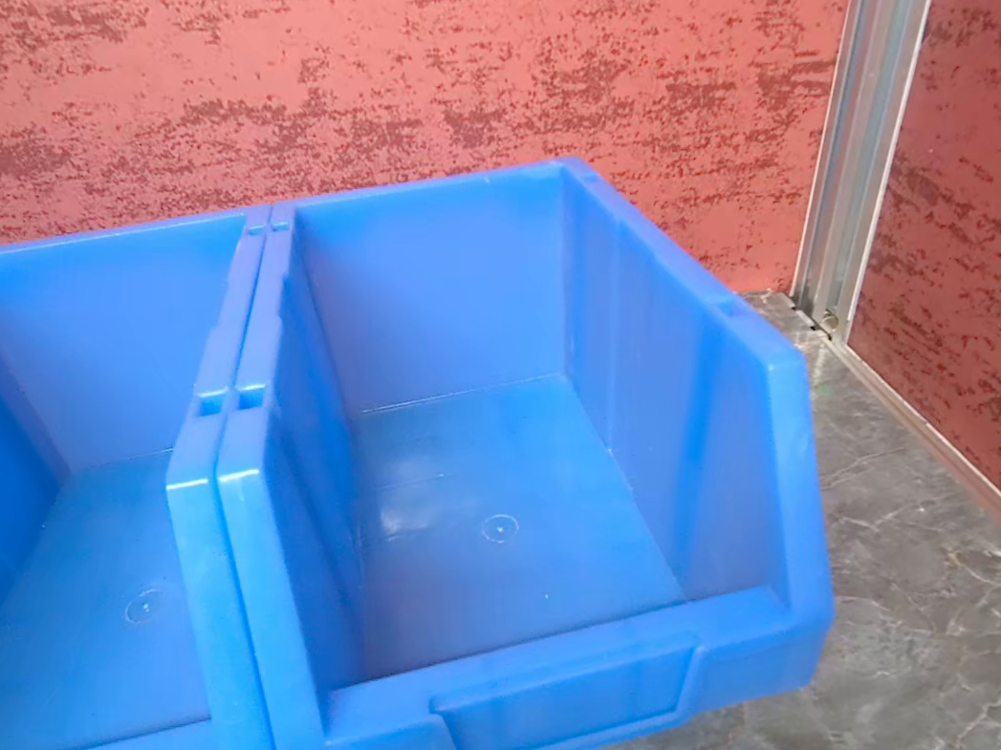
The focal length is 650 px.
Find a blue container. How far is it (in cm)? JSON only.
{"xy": [515, 469], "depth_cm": 32.2}
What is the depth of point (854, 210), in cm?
43.4
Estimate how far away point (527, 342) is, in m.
0.361
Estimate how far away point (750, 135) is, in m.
0.424
